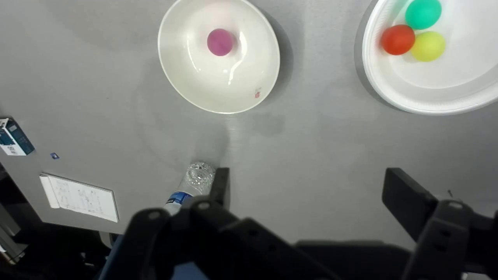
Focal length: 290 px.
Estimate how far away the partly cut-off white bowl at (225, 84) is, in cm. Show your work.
Real size ≈ 17.7 cm
Edges: (159, 56), (279, 56)
Size in the image = 279 − 159 = 120 px
Depth = focal length × real size / size in the image = 290 × 17.7 / 120 = 42.8 cm
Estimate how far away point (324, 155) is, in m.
0.545
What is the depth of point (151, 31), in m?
0.475
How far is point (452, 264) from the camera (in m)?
0.078
